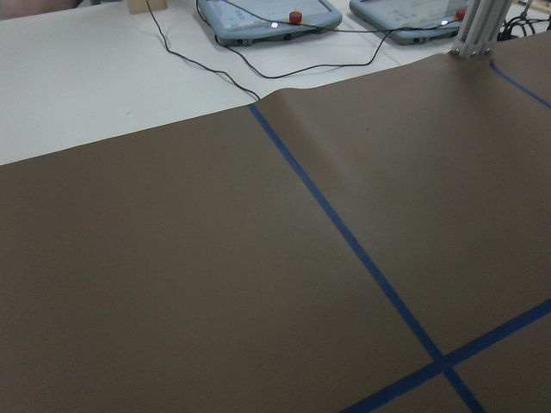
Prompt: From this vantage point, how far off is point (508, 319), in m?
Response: 0.353 meters

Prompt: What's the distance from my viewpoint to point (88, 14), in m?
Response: 0.961 meters

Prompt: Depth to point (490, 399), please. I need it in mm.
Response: 308 millimeters

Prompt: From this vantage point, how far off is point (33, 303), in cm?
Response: 35.1 centimeters

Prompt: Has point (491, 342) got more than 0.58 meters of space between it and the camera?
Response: no

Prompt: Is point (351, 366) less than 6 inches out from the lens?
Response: no

